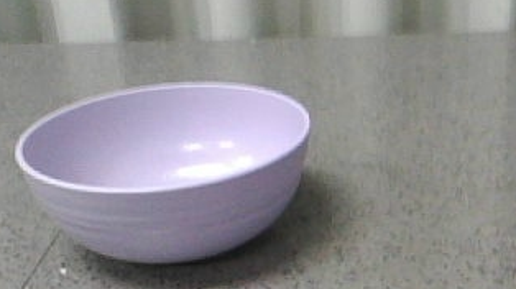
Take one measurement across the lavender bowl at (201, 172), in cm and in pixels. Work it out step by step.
True size ≈ 11.7 cm
Endpoints: (23, 172), (301, 172)
Apparent size = 301 - 23 = 278 px
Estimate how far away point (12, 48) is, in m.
0.73
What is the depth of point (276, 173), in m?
0.35
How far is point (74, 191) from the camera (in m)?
0.33
